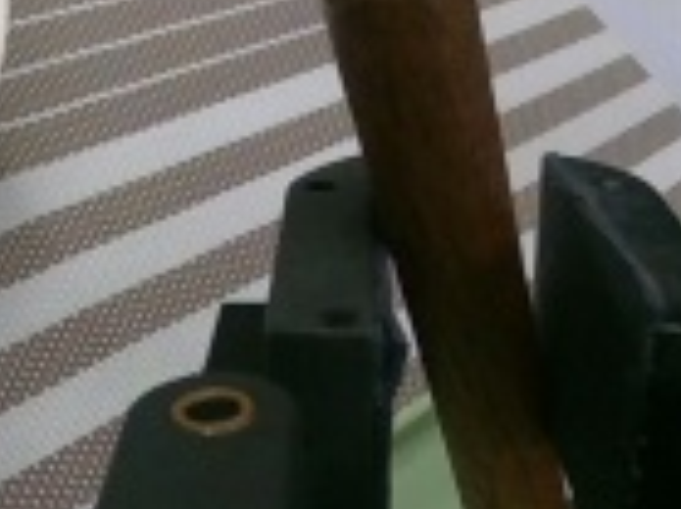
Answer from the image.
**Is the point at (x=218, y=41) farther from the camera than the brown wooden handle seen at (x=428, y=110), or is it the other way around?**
The point at (x=218, y=41)

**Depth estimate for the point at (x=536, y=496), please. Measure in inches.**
4.0 inches

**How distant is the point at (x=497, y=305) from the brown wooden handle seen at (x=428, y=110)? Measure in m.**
0.019 metres

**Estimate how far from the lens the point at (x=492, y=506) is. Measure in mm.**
102 millimetres

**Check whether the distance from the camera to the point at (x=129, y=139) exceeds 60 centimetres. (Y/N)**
N

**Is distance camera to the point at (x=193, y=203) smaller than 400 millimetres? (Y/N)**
Y

